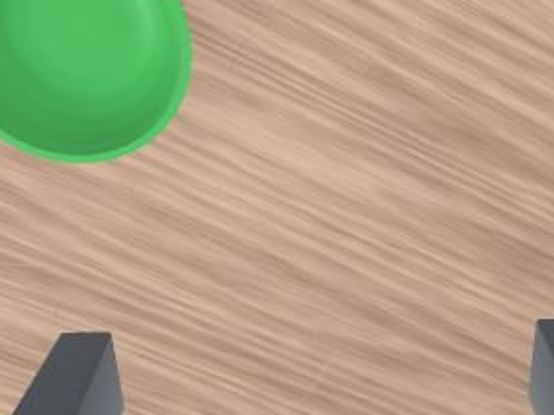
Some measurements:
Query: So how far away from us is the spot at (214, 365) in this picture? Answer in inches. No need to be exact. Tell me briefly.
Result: The depth of the spot at (214, 365) is 13 in.
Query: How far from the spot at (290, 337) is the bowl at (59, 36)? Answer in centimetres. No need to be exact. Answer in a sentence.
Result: From the bowl at (59, 36) to the spot at (290, 337) it is 16 cm.
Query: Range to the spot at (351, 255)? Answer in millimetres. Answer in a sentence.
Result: Seen from the camera, the spot at (351, 255) lies at a depth of 306 mm.
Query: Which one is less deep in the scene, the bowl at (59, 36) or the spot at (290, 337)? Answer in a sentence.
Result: Weighing the bowl at (59, 36) against the spot at (290, 337) for camera distance, the nearer is the bowl at (59, 36).
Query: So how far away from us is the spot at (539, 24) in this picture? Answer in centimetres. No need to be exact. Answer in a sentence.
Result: The spot at (539, 24) lies at roughly 26 cm from the camera.
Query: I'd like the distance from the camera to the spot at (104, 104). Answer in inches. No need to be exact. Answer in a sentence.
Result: The spot at (104, 104) lies at roughly 11 in from the camera.
